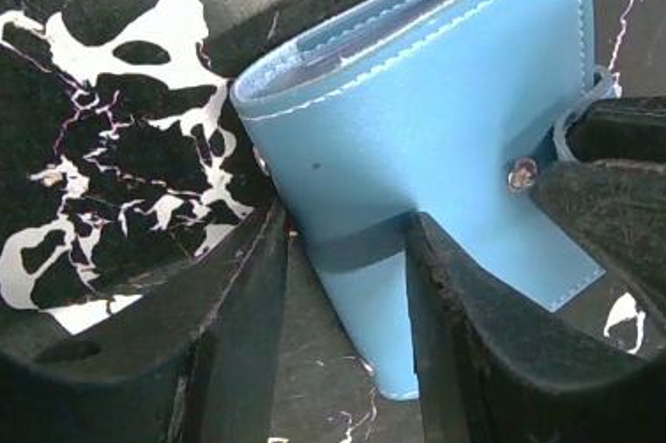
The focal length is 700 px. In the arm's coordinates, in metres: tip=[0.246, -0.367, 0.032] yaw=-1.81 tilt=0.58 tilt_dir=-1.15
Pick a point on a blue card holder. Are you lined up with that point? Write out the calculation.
Blue card holder: at (398, 110)
Spot straight below the gripper: (344, 221)
Offset right in the picture ≈ 0.007 m
Offset up in the picture ≈ 0.031 m
Picture right, in the arm's axes = (cos(yaw), sin(yaw)) = (cos(-1.81), sin(-1.81)) = (-0.237, -0.972)
Picture up, in the arm's axes = (-sin(yaw), cos(yaw)) = (0.972, -0.237)
Move = offset right * picture right + offset up * picture up = 0.007 * (-0.237, -0.972) + 0.031 * (0.972, -0.237) = (0.028, -0.014) m
Target = tip + move = (0.246, -0.367) + (0.028, -0.014) = (0.274, -0.381) m
Length of the move = sqrt(0.028^2 + (-0.014)^2) = 0.031 m
Lined up (within 0.02 m)? 0.031 >= 0.02, so no
